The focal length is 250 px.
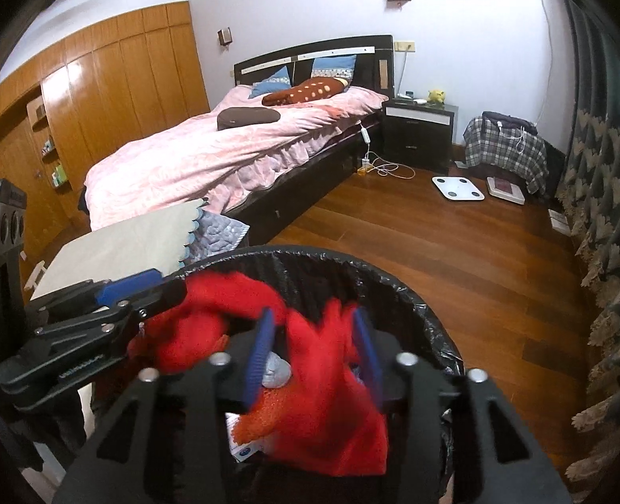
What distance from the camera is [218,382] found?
0.07 m

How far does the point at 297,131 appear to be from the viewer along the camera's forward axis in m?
1.04

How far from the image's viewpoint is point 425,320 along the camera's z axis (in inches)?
7.64

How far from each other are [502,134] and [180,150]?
5.873ft

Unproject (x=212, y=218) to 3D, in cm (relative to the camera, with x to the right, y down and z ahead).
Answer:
(-22.1, -7.5, 51.7)

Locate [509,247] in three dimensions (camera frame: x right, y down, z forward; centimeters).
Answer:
(95.5, -2.3, 87.5)

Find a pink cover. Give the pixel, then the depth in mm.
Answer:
(233,153), 849 mm

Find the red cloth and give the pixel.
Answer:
[321, 375]

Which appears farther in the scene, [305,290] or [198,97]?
[198,97]

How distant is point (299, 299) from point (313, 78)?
6.209 feet

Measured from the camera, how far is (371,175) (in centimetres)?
150.6

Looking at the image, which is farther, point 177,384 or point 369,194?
point 369,194

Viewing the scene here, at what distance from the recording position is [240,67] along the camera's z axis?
86.28 inches

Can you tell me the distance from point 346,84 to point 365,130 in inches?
18.25

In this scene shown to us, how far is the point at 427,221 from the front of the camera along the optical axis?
43.15 inches

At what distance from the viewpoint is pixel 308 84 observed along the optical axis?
4.636 ft

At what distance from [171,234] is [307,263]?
10.85 inches

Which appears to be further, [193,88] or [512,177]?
[193,88]

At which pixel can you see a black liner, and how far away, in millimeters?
(333, 258), 276 millimeters

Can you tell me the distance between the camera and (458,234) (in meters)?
1.00
